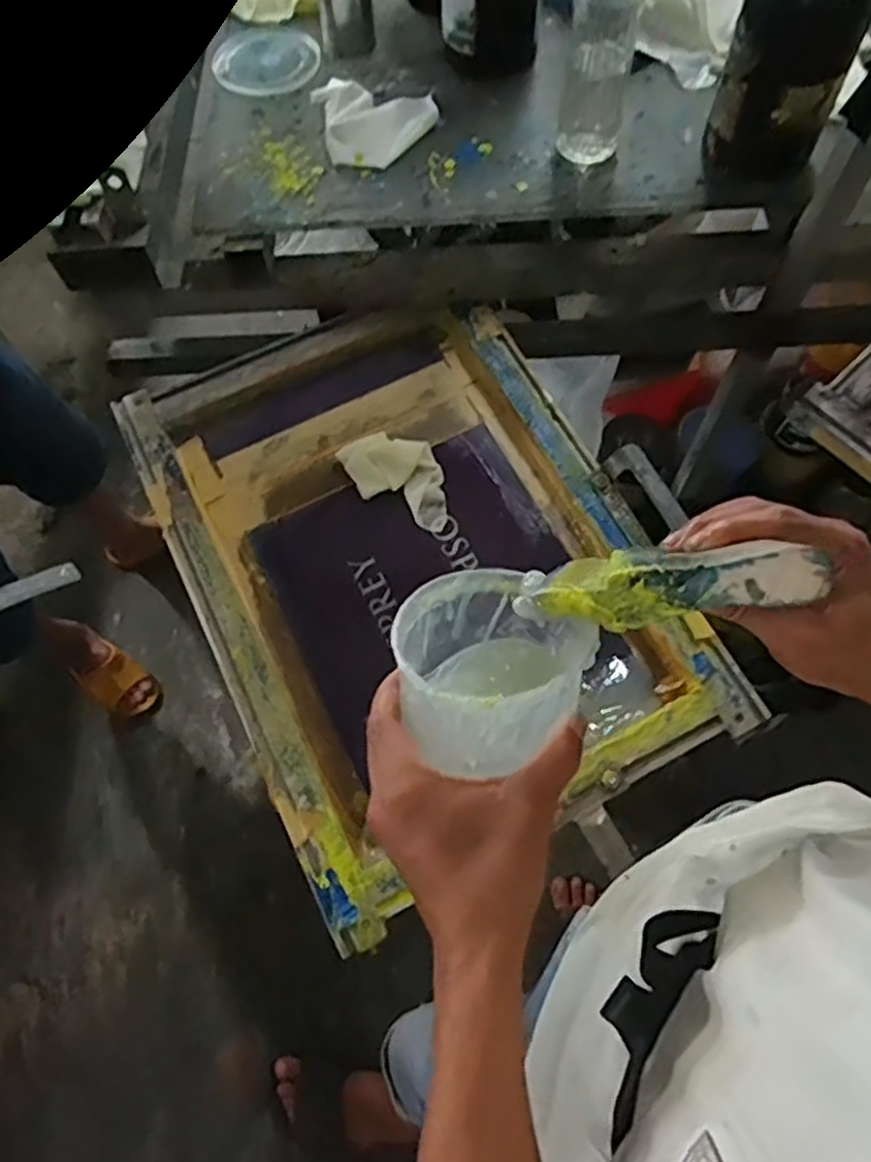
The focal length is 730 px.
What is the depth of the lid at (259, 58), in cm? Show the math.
Endpoints: (211, 65), (321, 59)
True size ≈ 12.4 cm
Size in the image = √((321 − 211)² + (65 − 59)²) = 110 px
Depth = focal length × true size / size in the image = 730 × 12.4 / 110 = 82.3 cm
